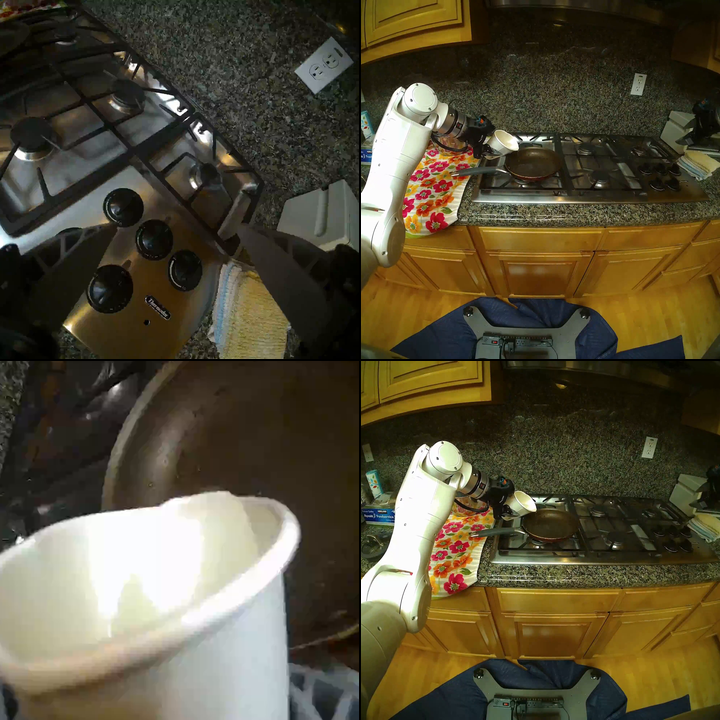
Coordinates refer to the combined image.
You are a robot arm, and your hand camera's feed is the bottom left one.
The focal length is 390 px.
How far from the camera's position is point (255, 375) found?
23.9cm

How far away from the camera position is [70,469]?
380 mm

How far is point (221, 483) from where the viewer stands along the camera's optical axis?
0.23 metres

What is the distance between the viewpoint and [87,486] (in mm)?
356

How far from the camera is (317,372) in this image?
214 mm

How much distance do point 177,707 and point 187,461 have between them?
207 millimetres

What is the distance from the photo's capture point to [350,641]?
5.36 inches

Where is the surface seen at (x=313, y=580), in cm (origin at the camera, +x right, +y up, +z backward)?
(6.3, -1.8, -17.9)

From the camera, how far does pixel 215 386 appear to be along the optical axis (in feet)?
0.83

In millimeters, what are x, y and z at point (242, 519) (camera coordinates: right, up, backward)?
(17, 6, -101)

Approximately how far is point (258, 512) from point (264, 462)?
13.6 centimetres

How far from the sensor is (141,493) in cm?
25.3

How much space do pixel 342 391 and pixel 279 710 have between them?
0.597 feet

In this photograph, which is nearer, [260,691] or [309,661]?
[260,691]

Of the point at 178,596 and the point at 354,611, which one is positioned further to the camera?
the point at 354,611

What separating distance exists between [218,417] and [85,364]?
0.959ft

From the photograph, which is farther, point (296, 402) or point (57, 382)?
point (57, 382)
